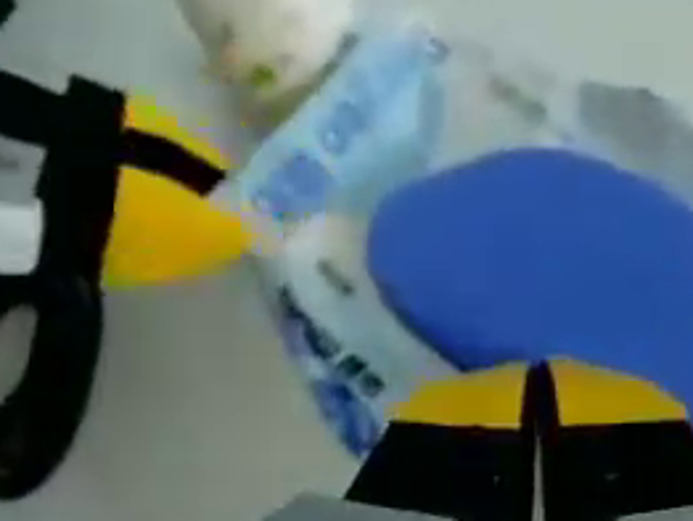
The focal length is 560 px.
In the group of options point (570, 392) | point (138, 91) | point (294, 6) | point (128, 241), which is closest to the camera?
point (570, 392)

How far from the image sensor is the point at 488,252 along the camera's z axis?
145 millimetres

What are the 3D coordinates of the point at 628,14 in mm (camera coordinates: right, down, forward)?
(111, -97, 188)

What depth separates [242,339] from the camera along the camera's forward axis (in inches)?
7.00

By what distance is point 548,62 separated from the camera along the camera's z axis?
0.623 feet

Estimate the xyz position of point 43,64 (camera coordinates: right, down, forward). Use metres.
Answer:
(-0.241, -0.123, 0.369)

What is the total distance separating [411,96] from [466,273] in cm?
7.0

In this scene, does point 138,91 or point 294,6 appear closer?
point 294,6

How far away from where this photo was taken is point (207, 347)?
0.181 metres

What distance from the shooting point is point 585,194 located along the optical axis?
14.1 centimetres

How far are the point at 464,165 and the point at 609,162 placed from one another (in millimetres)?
43

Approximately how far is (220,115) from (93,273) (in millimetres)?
127

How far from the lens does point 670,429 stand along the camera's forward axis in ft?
0.247

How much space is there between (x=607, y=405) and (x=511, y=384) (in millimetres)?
20

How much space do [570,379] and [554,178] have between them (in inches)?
2.65

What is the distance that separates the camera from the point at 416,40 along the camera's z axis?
0.612 ft

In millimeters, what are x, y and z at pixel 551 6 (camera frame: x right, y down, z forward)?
(84, -106, 207)

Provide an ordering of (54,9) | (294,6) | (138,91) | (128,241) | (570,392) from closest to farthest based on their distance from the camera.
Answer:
(570,392), (128,241), (294,6), (138,91), (54,9)

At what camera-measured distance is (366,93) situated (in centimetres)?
18.0

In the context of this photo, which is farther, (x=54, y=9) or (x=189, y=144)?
(x=54, y=9)

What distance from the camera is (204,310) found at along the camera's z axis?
0.189m

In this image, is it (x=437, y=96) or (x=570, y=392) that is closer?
(x=570, y=392)

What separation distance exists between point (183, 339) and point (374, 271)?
7.5 centimetres
